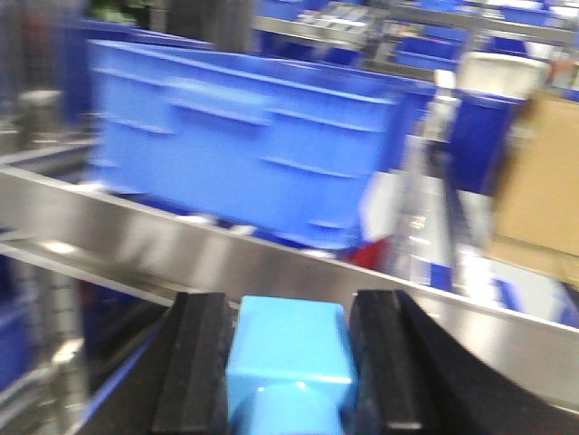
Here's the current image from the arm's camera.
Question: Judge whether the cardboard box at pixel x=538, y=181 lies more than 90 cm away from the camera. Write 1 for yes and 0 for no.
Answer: 0

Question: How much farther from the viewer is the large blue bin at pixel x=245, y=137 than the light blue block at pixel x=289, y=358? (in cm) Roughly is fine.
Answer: From the viewpoint, the large blue bin at pixel x=245, y=137 is farther than the light blue block at pixel x=289, y=358 by approximately 36 cm.

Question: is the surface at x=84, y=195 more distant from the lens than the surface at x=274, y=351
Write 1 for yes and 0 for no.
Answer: 1

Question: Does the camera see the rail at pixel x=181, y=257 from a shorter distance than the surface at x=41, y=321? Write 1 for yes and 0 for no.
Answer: 1

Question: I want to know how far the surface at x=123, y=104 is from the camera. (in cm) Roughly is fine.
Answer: The distance from the camera to the surface at x=123, y=104 is 50 cm.

